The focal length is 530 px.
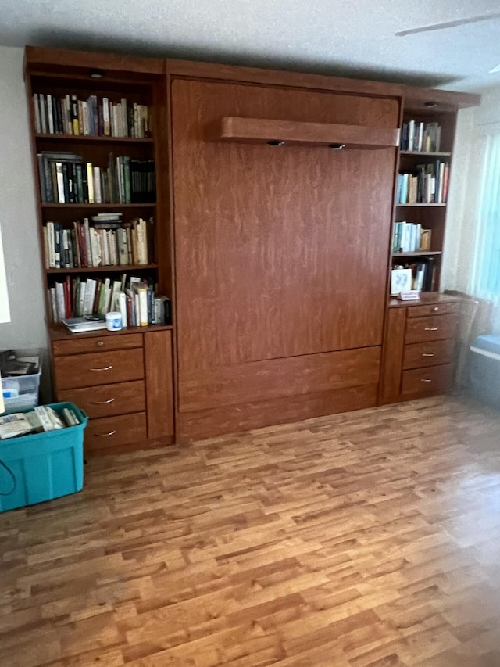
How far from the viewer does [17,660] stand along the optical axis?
1.72 m

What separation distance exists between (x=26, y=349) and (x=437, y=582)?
255 cm

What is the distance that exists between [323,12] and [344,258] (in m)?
1.45

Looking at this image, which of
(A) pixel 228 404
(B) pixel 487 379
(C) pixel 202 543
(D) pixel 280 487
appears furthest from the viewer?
(B) pixel 487 379

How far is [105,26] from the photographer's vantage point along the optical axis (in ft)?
8.27

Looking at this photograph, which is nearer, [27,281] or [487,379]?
[27,281]

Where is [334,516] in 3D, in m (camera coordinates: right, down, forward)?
(0.41, 0.87, 2.52)

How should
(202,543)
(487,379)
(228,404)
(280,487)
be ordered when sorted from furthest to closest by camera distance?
(487,379) → (228,404) → (280,487) → (202,543)

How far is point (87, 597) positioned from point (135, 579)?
0.61 feet

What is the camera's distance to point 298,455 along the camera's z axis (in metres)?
3.09

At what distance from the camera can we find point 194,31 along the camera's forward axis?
8.50 ft

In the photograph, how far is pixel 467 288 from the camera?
166 inches

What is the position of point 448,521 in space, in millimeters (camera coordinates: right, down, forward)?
(936, 887, 2488)

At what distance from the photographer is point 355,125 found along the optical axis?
313 centimetres

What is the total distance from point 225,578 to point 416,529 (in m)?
0.92

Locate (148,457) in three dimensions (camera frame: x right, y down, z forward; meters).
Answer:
(-0.59, 0.72, 3.07)

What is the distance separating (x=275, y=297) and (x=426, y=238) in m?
1.49

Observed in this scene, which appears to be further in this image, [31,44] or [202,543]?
[31,44]

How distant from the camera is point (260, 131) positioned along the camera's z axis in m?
2.80

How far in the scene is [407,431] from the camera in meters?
3.43

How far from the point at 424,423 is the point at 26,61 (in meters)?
3.14

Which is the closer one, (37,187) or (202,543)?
(202,543)

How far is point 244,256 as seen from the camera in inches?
123
